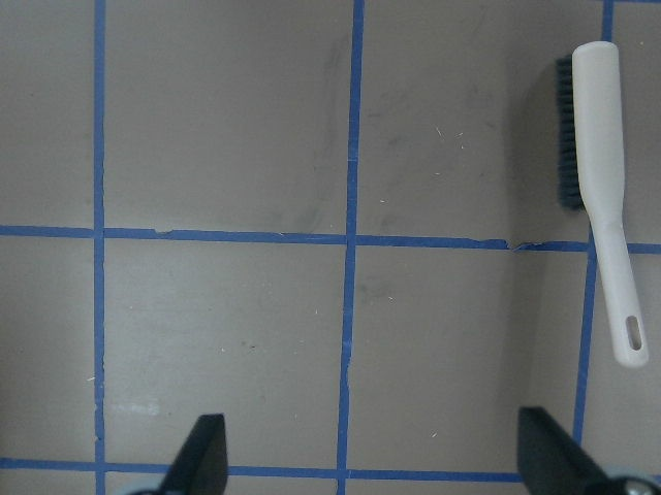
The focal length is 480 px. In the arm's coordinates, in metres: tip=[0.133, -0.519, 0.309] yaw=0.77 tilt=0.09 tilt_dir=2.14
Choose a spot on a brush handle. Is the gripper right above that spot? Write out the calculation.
Brush handle: at (595, 61)
Going straight down, the gripper lands at: (342, 302)
Error right in the image ≈ 0.217 m
Error up in the image ≈ 0.208 m
Image right, in the arm's axes = (cos(yaw), sin(yaw)) = (cos(0.77), sin(0.77)) = (0.718, 0.696)
Image up, in the arm's axes = (-sin(yaw), cos(yaw)) = (-0.696, 0.718)
Move = error right × image right + error up × image up = 0.217 × (0.718, 0.696) + 0.208 × (-0.696, 0.718) = (0.011, 0.300) m
New position = tip + move = (0.133, -0.519) + (0.011, 0.300) = (0.144, -0.219) m
Distance to move = √(0.011² + 0.300²) = 0.300 m
Lined up (within 0.02 m)? 0.300 ≥ 0.02, so no
